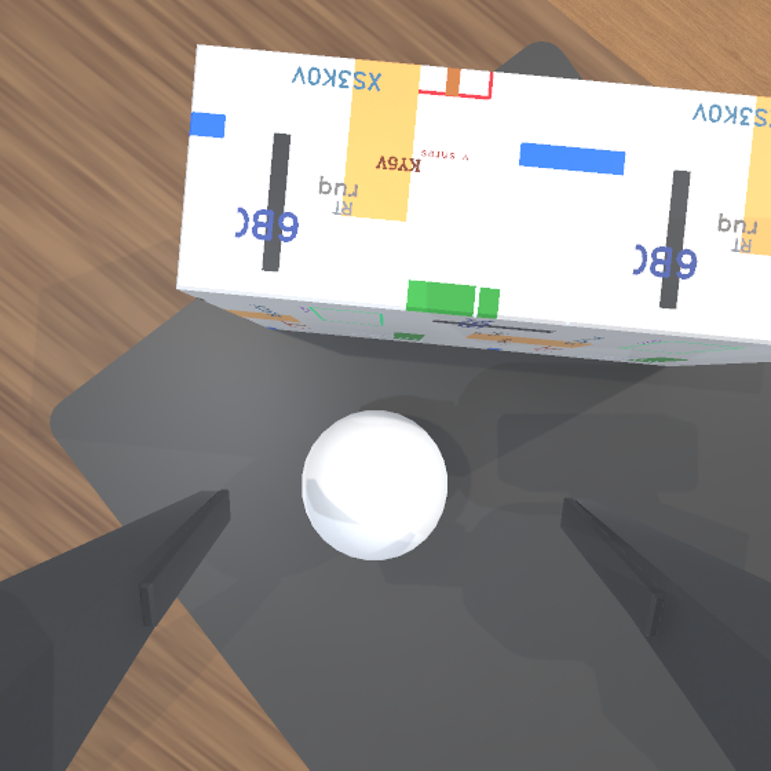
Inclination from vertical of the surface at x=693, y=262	90 degrees
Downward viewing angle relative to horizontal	89 degrees
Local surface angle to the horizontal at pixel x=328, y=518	37 degrees
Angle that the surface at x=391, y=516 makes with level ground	16 degrees
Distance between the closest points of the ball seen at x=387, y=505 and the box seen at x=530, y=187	0.027 metres
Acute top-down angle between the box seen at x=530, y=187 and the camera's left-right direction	5 degrees
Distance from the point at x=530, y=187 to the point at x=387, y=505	0.089 metres
